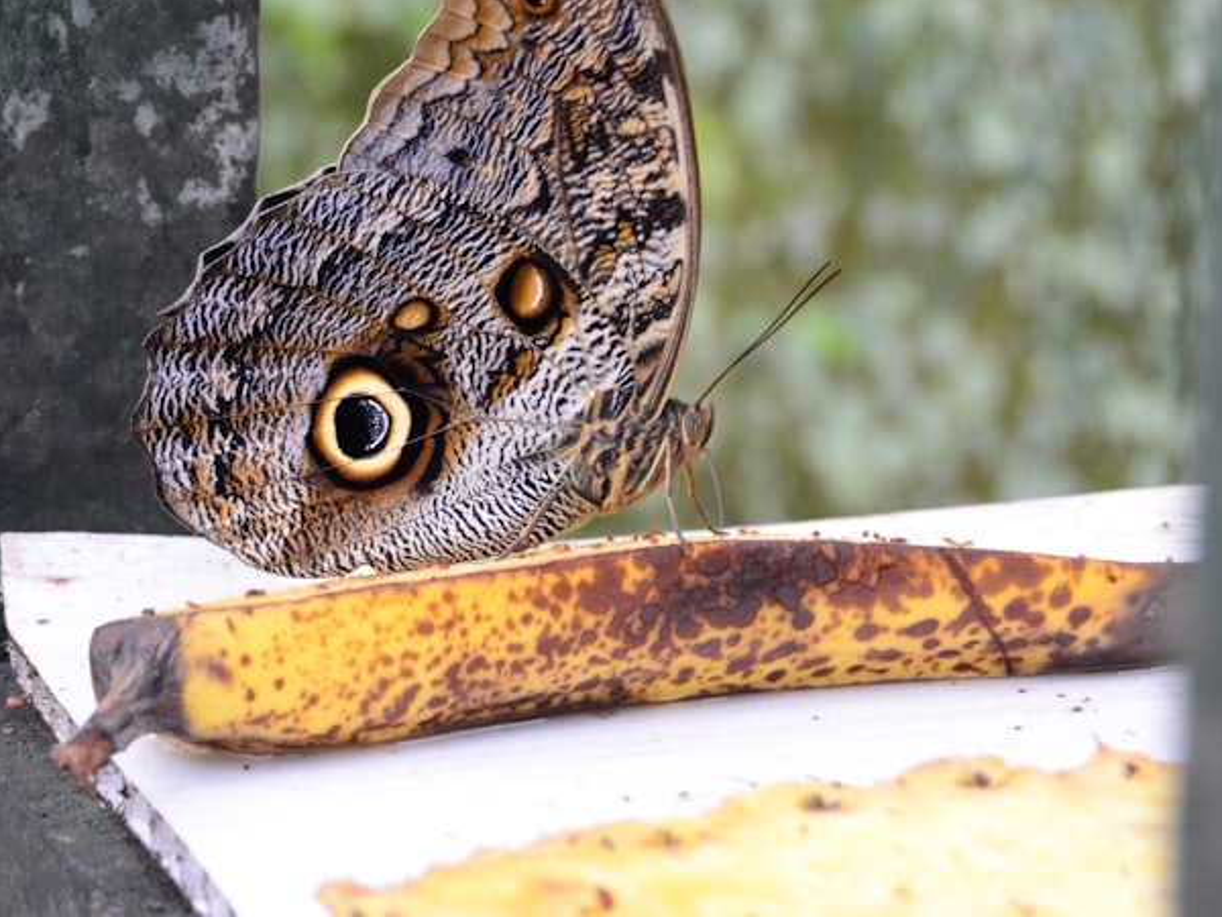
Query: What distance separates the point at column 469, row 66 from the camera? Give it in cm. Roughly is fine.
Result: That's 48 centimeters.
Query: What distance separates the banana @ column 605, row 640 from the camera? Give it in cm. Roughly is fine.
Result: That's 44 centimeters.
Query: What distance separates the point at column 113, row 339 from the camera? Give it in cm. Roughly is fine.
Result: That's 49 centimeters.
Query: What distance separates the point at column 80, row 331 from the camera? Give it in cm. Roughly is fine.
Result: That's 49 centimeters.
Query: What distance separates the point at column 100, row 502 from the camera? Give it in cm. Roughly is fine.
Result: That's 50 centimeters.
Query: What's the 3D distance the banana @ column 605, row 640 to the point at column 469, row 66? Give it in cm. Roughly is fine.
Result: Straight line: 9 centimeters.
